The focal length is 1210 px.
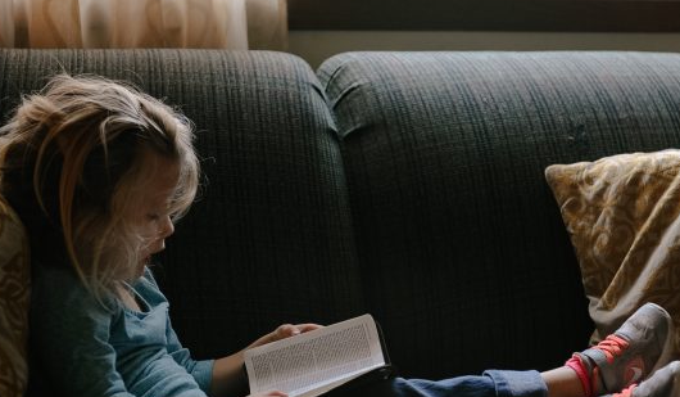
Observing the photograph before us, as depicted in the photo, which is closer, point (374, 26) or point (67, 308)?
point (67, 308)

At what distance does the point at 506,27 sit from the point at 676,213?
0.76m

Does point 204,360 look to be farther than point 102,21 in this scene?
No

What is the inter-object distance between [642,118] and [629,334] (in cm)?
50

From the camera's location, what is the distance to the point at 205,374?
163 centimetres

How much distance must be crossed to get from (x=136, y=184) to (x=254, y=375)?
296 millimetres

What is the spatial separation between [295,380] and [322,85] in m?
0.70

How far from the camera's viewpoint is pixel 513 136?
1947 mm

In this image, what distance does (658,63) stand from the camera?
84.2 inches

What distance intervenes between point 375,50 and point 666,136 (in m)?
0.62

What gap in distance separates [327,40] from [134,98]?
2.86 feet

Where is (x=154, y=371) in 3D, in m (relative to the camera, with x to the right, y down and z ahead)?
(-0.23, 0.22, 1.53)

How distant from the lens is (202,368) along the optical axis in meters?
1.64

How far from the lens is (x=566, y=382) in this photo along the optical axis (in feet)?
5.19

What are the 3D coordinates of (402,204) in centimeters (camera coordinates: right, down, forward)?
(10, 1, 189)

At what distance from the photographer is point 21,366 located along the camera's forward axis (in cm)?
136

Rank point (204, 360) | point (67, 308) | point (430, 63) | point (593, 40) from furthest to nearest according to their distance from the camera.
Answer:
point (593, 40) > point (430, 63) > point (204, 360) > point (67, 308)

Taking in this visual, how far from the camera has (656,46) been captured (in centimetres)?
250

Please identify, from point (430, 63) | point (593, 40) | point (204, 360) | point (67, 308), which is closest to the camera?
point (67, 308)

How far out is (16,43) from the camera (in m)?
2.10

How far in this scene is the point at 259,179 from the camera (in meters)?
1.83

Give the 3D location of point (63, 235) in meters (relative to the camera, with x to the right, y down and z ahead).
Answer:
(-0.33, 0.04, 1.46)
